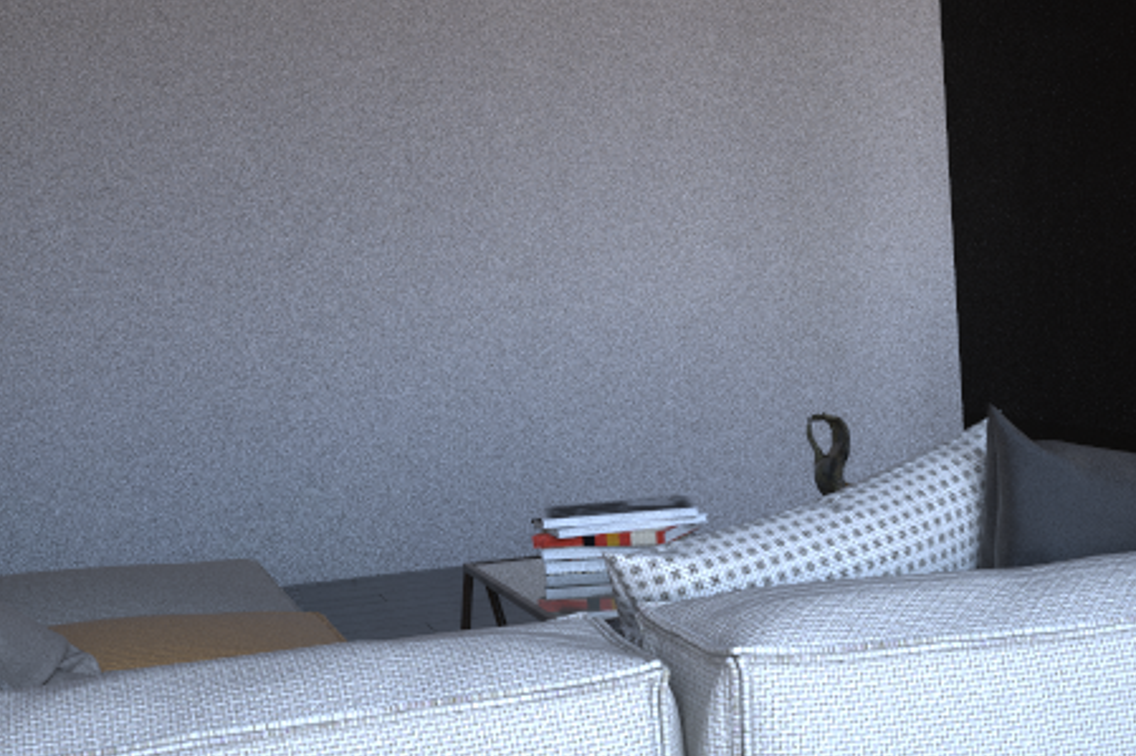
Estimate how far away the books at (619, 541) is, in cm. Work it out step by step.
Edges: (532, 543), (686, 538)
Actual size ≈ 26.8 cm
Apparent size = √((686 - 532)² + (543 - 538)²) = 154 px
Focal length ≈ 2240 px
Distance from the camera = focal length · actual size / apparent size = 2240 · 26.8 / 154 = 389.8 cm
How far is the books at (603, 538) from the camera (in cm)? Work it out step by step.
Edges: (532, 540), (686, 536)
Actual size ≈ 26.8 cm
Apparent size = √((686 - 532)² + (540 - 536)²) = 154 px
Distance from the camera = focal length · actual size / apparent size = 2240 · 26.8 / 154 = 389.8 cm
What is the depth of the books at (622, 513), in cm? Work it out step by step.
Edges: (540, 523), (698, 508)
Actual size ≈ 27.5 cm
Apparent size = √((698 - 540)² + (523 - 508)²) = 159 px
Distance from the camera = focal length · actual size / apparent size = 2240 · 27.5 / 159 = 387.4 cm
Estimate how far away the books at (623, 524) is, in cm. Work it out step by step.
Edges: (541, 530), (706, 518)
Actual size ≈ 28.7 cm
Apparent size = √((706 - 541)² + (530 - 518)²) = 165 px
Distance from the camera = focal length · actual size / apparent size = 2240 · 28.7 / 165 = 389.6 cm
